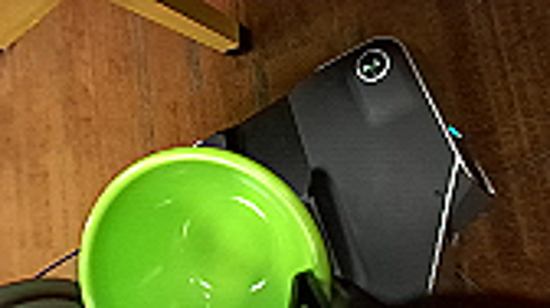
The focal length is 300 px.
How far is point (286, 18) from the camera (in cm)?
90.2
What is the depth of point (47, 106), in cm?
174.2
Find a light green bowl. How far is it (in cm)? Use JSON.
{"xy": [198, 240], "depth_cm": 16.6}
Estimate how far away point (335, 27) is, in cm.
82.1
